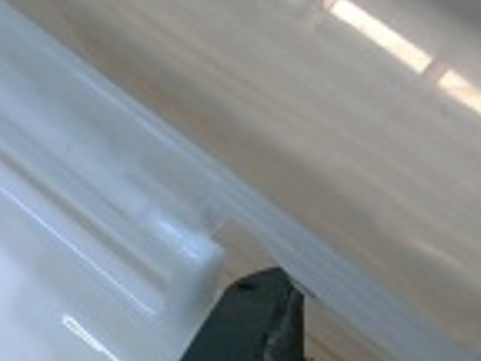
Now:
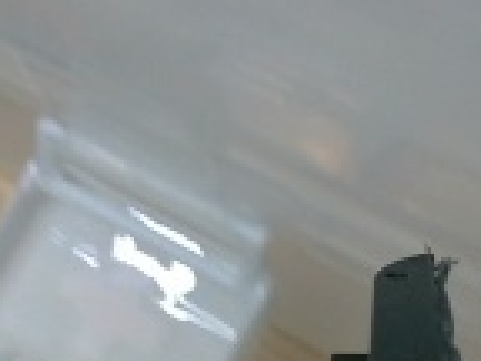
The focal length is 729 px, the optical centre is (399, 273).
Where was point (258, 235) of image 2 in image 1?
[195, 245]
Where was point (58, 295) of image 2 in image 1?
out of view
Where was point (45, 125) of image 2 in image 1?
out of view
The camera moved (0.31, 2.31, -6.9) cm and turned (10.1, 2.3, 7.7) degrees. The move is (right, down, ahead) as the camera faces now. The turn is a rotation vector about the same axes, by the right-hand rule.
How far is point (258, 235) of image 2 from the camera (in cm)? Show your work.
Same point in image 1: (195, 245)
Lens distortion: small
Corrected for the turn = (195, 245) rotated by (-10.1, -2.3, -7.7) degrees = (167, 405)
Shift in y = 405 − 235 = 170 px
Pixels from centre = 405 − 273 = 132 px
Depth = (focal length × move down − pixels from centre × move ahead) ÷ shift = (729 × 2.31 − 132 × (-6.9)) ÷ 170 = (1683.99 − (-910.8)) ÷ 170 = 2594.79 ÷ 170 = 15.3 cm
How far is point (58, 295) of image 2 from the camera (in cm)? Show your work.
Same point in image 1: out of view, so can't triangulate
Estimated depth ≈ 16.8 cm
